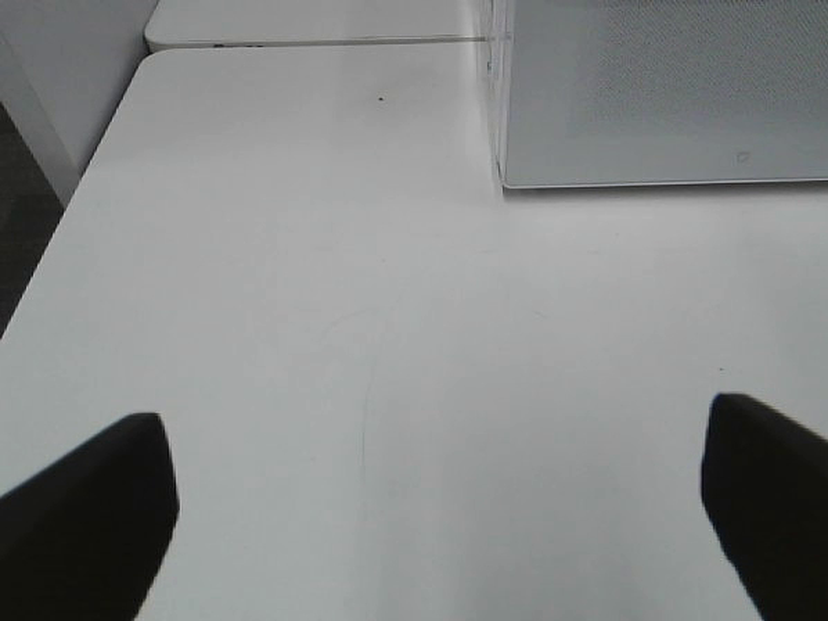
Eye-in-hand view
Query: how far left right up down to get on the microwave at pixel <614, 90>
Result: Just 12.0cm to the right and 4.2cm up.
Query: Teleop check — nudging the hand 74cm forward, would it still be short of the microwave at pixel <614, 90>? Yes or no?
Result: No.
